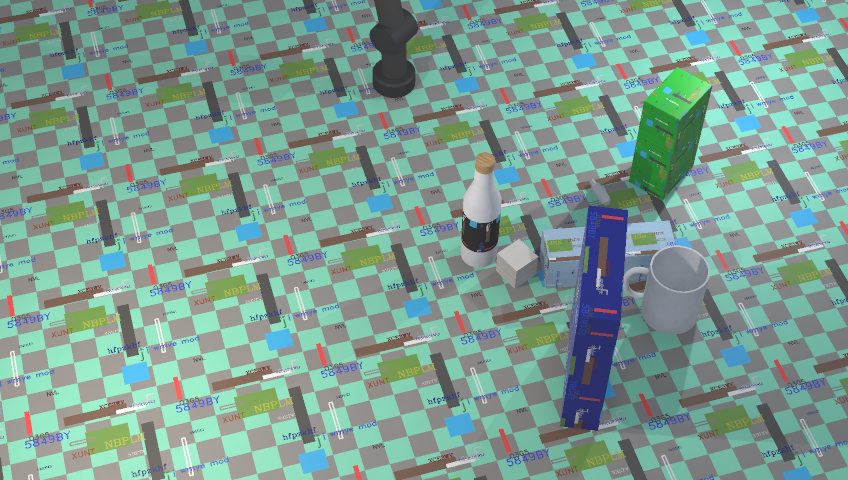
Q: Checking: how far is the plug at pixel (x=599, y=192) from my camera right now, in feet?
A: The plug at pixel (x=599, y=192) has a depth from the camera of 8.1 feet.
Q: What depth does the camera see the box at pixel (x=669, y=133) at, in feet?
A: In this image, the depth of the box at pixel (x=669, y=133) is roughly 7.7 feet.
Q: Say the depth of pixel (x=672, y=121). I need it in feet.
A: From the viewpoint of this photo, pixel (x=672, y=121) is 7.6 feet away.
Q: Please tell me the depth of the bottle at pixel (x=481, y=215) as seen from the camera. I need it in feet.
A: The bottle at pixel (x=481, y=215) is at a depth of 7.5 feet.
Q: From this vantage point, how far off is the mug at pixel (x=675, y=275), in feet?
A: The distance between the lens and the mug at pixel (x=675, y=275) is 7.6 feet.
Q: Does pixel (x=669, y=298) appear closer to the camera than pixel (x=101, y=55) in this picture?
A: yep
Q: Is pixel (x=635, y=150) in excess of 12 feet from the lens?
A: nope
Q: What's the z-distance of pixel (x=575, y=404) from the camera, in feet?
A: The range from the camera to pixel (x=575, y=404) is 7.0 feet.
